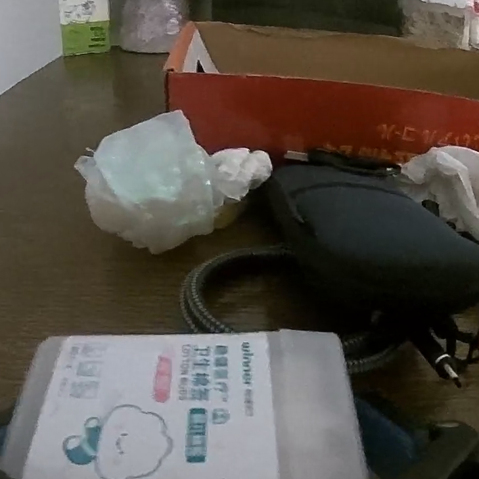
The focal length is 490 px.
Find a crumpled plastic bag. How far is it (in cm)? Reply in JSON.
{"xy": [151, 191], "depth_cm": 19.9}
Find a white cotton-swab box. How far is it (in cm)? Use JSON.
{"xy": [181, 414], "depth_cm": 10.7}
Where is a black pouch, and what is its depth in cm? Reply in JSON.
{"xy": [371, 244], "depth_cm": 15.4}
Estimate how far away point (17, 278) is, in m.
0.222
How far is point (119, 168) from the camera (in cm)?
20.0
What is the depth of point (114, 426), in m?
0.104
